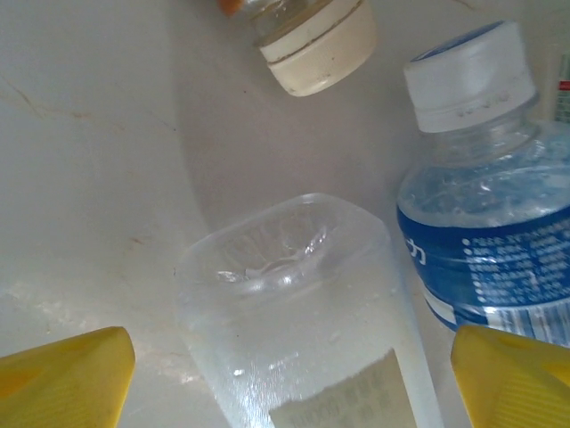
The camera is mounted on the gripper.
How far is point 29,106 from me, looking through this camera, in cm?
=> From where the picture was taken, point 29,106 is about 9.8 centimetres away.
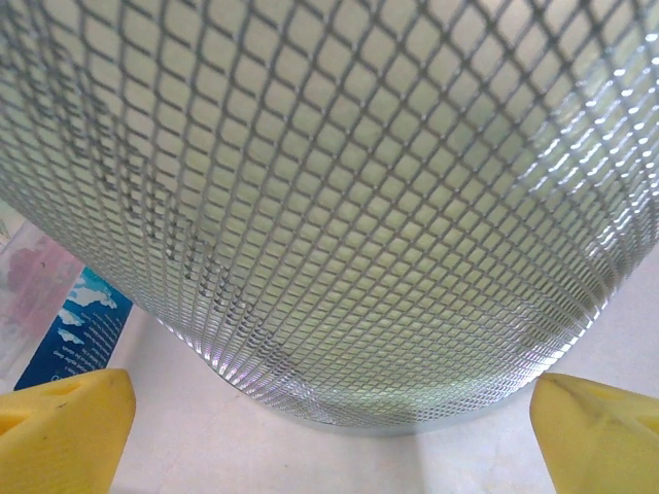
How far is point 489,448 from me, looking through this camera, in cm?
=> From where the picture was taken, point 489,448 is about 14.5 centimetres away.
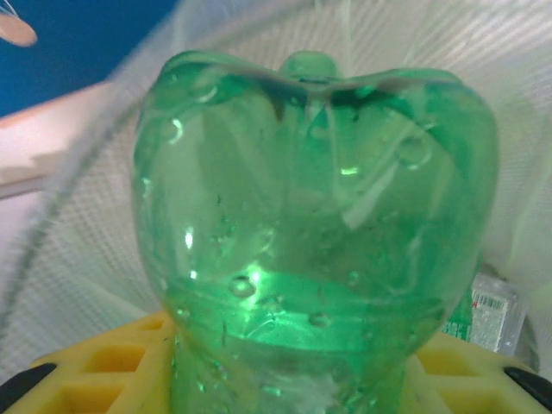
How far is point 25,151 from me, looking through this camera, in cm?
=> From where the picture was taken, point 25,151 is about 51.2 centimetres away.
